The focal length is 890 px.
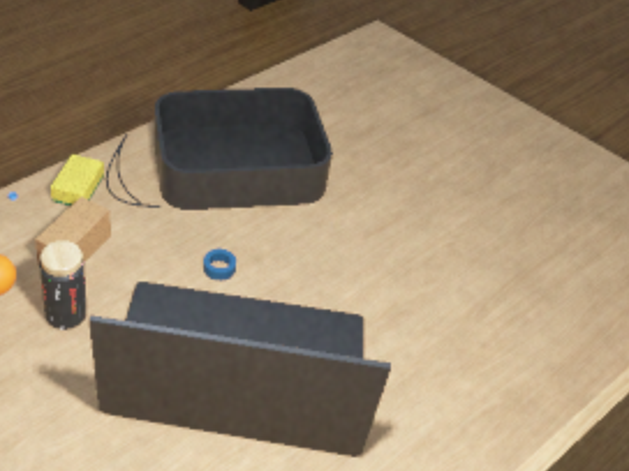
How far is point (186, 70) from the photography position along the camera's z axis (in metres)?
2.913

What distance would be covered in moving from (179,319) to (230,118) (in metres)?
0.479

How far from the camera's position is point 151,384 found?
1.094 m

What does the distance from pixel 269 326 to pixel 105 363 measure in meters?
0.297

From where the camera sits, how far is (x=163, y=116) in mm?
1567

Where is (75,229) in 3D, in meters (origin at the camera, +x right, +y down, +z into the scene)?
(-0.362, -0.007, 1.315)

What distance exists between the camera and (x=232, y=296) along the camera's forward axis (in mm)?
1328

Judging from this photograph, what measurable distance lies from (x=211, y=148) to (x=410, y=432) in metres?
0.624

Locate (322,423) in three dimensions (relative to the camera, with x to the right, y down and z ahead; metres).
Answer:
(0.006, 0.228, 1.124)

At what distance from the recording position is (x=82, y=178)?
4.701 ft

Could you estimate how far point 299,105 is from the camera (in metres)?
1.619

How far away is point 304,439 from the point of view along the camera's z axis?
116.0 cm

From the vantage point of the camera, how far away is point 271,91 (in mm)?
1598

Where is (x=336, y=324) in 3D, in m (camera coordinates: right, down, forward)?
(0.028, 0.127, 1.319)

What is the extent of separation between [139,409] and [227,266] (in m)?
0.292

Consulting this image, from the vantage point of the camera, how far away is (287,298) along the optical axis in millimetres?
1356
